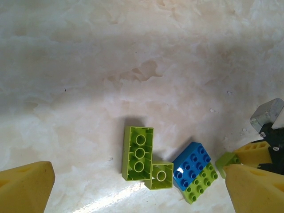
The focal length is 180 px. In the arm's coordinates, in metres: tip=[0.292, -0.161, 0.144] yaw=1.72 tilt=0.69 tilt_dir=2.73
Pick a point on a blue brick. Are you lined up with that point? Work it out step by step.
Blue brick: at (192, 165)
Where the gripper would land if lowered straight down: (96, 146)
Gap right in the picture ≈ 0.128 m
Gap up in the picture ≈ -0.027 m
Picture right, in the arm's axes = (cos(yaw), sin(yaw)) = (cos(1.72), sin(1.72)) = (-0.149, 0.989)
Picture up, in the arm's axes = (-sin(yaw), cos(yaw)) = (-0.989, -0.149)
Move = gap right × picture right + gap up × picture up = 0.128 × (-0.149, 0.989) + (-0.027) × (-0.989, -0.149) = (0.008, 0.131) m
Goal = tip + move = (0.292, -0.161) + (0.008, 0.131) = (0.300, -0.030) m
Length of the move = √(0.008² + 0.131²) = 0.131 m
Lined up (within 0.02 m)? 0.131 ≥ 0.02, so no
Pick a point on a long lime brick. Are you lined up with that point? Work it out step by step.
Long lime brick: at (138, 153)
Where the gripper would land if lowered straight down: (96, 146)
Gap right in the picture ≈ 0.049 m
Gap up in the picture ≈ -0.007 m
Picture right, in the arm's axes = (cos(yaw), sin(yaw)) = (cos(1.72), sin(1.72)) = (-0.149, 0.989)
Picture up, in the arm's axes = (-sin(yaw), cos(yaw)) = (-0.989, -0.149)
Move = gap right × picture right + gap up × picture up = 0.049 × (-0.149, 0.989) + (-0.007) × (-0.989, -0.149) = (0.000, 0.050) m
Goal = tip + move = (0.292, -0.161) + (0.000, 0.050) = (0.292, -0.111) m
Length of the move = √(0.000² + 0.050²) = 0.050 m
Lined up (within 0.02 m)? 0.050 ≥ 0.02, so no
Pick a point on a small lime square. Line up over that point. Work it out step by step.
Small lime square: at (160, 175)
Where the gripper would land if lowered straight down: (96, 146)
Gap right in the picture ≈ 0.079 m
Gap up in the picture ≈ -0.037 m
Picture right, in the arm's axes = (cos(yaw), sin(yaw)) = (cos(1.72), sin(1.72)) = (-0.149, 0.989)
Picture up, in the arm's axes = (-sin(yaw), cos(yaw)) = (-0.989, -0.149)
Move = gap right × picture right + gap up × picture up = 0.079 × (-0.149, 0.989) + (-0.037) × (-0.989, -0.149) = (0.025, 0.084) m
Goal = tip + move = (0.292, -0.161) + (0.025, 0.084) = (0.317, -0.077) m
Length of the move = √(0.025² + 0.084²) = 0.088 m
Lined up already (within 0.02 m)? 0.088 ≥ 0.02, so no
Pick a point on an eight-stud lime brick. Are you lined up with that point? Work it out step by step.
Eight-stud lime brick: at (200, 183)
Where the gripper would land if lowered straight down: (96, 146)
Gap right in the picture ≈ 0.150 m
Gap up in the picture ≈ -0.056 m
Picture right, in the arm's axes = (cos(yaw), sin(yaw)) = (cos(1.72), sin(1.72)) = (-0.149, 0.989)
Picture up, in the arm's axes = (-sin(yaw), cos(yaw)) = (-0.989, -0.149)
Move = gap right × picture right + gap up × picture up = 0.150 × (-0.149, 0.989) + (-0.056) × (-0.989, -0.149) = (0.033, 0.157) m
Goal = tip + move = (0.292, -0.161) + (0.033, 0.157) = (0.325, -0.004) m
Length of the move = √(0.033² + 0.157²) = 0.160 m
Lined up (within 0.02 m)? 0.160 ≥ 0.02, so no
